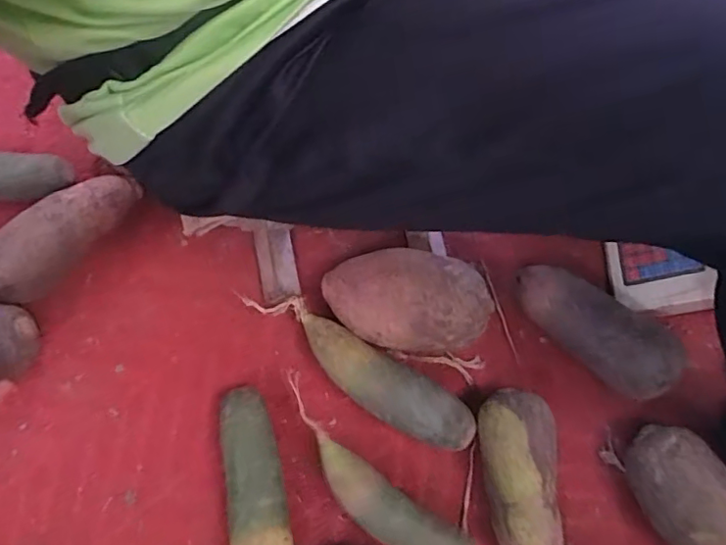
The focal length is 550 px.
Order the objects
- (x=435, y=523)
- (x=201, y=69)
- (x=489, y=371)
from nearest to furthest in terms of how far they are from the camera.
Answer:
(x=201, y=69), (x=435, y=523), (x=489, y=371)

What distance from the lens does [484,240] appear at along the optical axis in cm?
61.4

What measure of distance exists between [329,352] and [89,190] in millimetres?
306

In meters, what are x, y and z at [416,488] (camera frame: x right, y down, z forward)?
(0.053, 0.215, 0.542)

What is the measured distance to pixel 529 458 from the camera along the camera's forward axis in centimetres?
47.9

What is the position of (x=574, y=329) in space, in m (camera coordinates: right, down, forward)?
(0.201, 0.055, 0.522)

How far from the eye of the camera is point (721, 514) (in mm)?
456

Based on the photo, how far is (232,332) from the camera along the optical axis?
22.79 inches

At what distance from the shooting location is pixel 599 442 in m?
0.542

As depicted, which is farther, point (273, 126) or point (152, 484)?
point (152, 484)

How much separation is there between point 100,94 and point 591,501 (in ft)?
1.748

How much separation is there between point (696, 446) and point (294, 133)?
0.442m

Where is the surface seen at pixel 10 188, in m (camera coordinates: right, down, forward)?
(-0.373, -0.088, 0.581)

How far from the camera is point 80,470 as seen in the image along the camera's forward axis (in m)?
0.533

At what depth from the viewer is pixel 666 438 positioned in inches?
19.09

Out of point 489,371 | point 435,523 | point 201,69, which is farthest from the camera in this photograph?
point 489,371

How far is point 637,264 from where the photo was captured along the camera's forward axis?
0.573 metres

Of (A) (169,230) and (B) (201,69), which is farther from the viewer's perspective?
(A) (169,230)

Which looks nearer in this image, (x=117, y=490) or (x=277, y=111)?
(x=277, y=111)

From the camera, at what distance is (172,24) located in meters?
0.242

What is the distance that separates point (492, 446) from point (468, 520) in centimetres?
9.3

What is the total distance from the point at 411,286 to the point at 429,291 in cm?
1.7

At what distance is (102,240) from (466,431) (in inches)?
17.32
